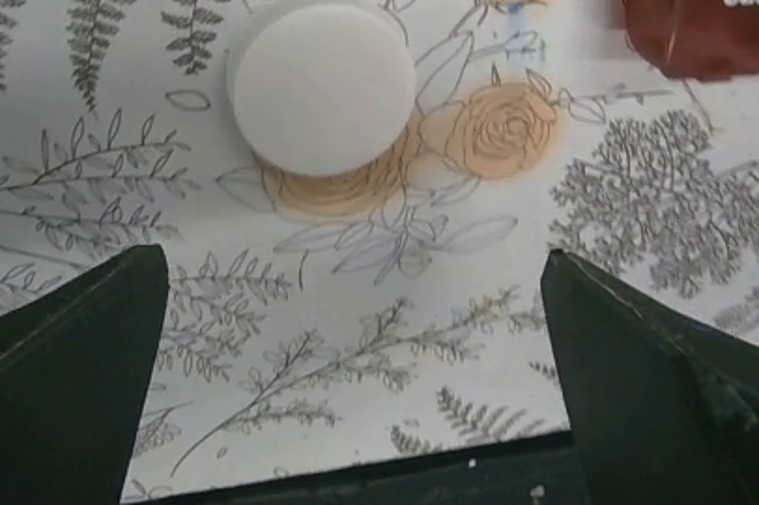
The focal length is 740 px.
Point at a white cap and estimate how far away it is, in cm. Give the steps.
Pixel: (320, 70)
Edge pixels: (235, 111), (409, 53)
Span in the image = √((409 − 235)² + (111 − 53)²) = 183 px
Real span ≈ 3.8 cm
Distance = focal length × real span / span in the image = 740 × 3.8 / 183 = 15.4 cm
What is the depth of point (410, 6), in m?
0.159
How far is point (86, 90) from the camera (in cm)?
15.2
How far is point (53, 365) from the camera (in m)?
0.097
